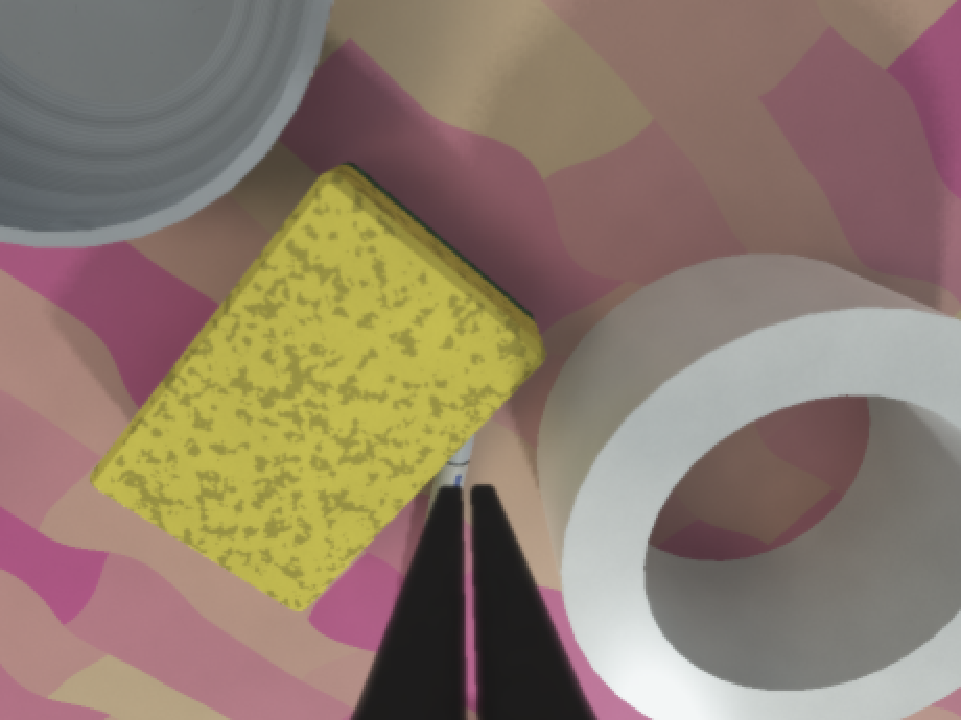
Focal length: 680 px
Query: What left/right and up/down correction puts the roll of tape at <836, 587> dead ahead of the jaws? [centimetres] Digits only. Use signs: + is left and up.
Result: (-9.9, -6.2)
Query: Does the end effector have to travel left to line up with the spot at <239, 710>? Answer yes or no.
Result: Yes.
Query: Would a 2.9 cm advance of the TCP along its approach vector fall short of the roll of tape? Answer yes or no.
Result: Yes.
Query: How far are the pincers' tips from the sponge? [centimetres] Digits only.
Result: 6.3
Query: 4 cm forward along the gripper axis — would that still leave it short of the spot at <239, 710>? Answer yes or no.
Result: Yes.
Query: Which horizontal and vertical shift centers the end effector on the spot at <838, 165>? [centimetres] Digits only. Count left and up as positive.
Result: (-9.1, 4.5)
